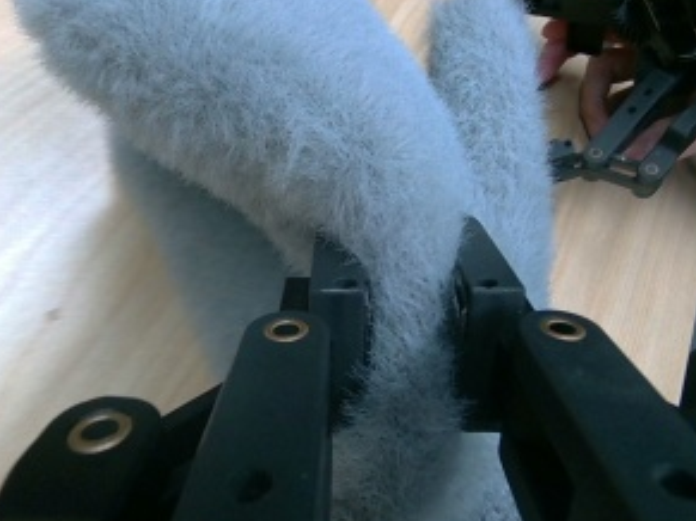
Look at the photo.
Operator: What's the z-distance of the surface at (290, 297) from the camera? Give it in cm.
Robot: 9.6 centimeters
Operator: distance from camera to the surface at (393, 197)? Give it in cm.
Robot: 9.7 centimeters
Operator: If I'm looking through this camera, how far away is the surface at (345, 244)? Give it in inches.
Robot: 3.9 inches
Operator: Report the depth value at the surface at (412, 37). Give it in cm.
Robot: 27.2 centimeters
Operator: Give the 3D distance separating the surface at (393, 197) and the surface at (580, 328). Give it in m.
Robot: 0.040 meters
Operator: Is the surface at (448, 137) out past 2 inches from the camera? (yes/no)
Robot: yes
